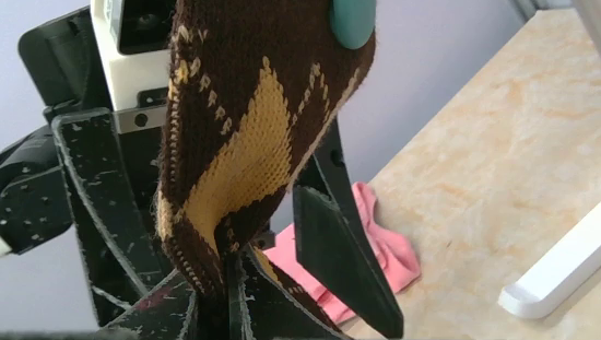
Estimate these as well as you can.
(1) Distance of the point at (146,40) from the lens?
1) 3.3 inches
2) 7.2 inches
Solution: 2
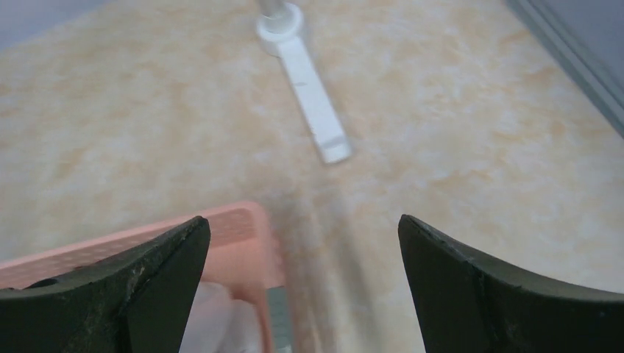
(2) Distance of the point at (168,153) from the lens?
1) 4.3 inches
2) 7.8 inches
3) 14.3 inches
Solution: 3
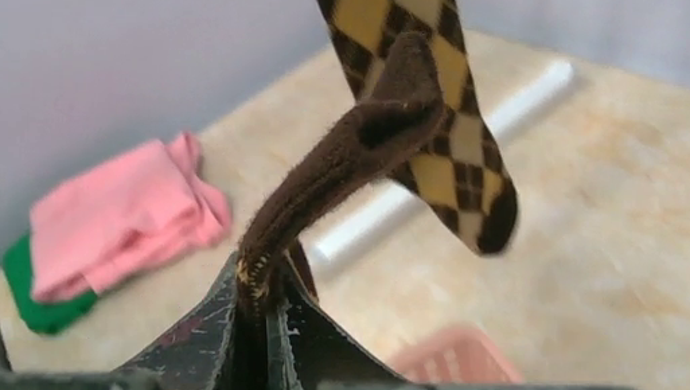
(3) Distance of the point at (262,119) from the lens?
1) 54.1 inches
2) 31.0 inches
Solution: 2
